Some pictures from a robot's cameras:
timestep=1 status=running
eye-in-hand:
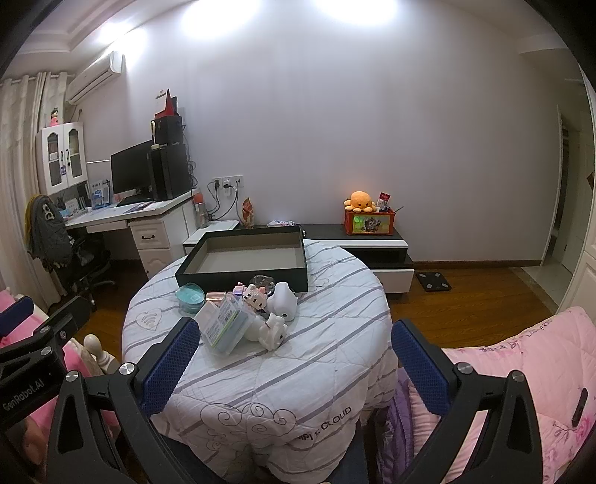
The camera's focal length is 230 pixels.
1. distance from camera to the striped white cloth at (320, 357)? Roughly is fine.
roughly 313 mm
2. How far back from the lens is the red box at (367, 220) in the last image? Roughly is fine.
roughly 1443 mm
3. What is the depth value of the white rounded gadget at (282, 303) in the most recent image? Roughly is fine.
roughly 379 mm
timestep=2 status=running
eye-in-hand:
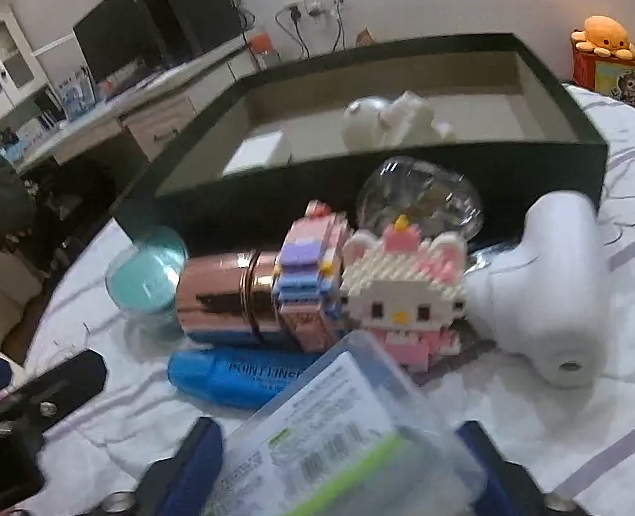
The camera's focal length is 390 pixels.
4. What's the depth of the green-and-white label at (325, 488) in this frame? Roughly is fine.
roughly 70 mm
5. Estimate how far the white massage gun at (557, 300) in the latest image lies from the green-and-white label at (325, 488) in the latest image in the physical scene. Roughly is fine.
roughly 85 mm
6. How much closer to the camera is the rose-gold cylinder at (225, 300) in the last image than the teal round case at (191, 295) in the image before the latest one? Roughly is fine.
259 mm
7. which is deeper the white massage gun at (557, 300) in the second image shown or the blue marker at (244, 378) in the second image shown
the blue marker
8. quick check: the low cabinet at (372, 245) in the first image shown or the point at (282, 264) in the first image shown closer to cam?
the point at (282, 264) in the first image shown
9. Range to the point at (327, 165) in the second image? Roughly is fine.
roughly 174 mm
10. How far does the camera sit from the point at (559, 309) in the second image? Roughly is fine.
roughly 98 mm
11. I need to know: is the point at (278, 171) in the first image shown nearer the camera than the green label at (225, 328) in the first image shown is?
no
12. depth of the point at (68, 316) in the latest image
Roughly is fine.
roughly 256 mm
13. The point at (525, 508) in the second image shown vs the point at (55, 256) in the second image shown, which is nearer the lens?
the point at (525, 508) in the second image shown
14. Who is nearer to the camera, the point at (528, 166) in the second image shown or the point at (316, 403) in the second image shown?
the point at (316, 403) in the second image shown
